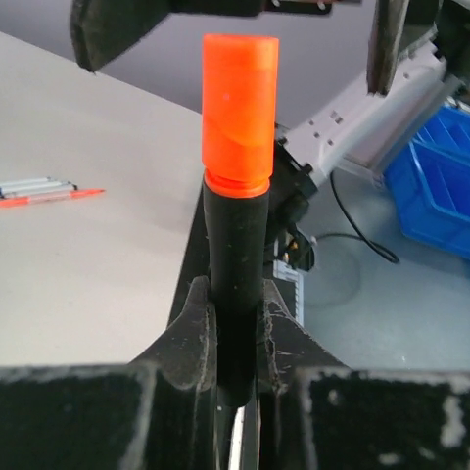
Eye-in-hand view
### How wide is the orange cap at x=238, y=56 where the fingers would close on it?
15 millimeters

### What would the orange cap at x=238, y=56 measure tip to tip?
33 millimeters

